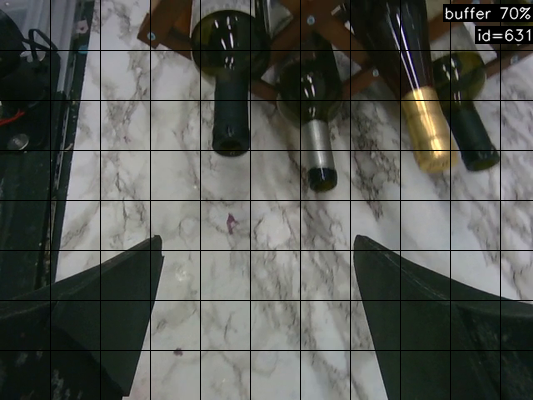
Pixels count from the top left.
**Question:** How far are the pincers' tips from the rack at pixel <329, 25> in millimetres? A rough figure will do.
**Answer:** 263 millimeters

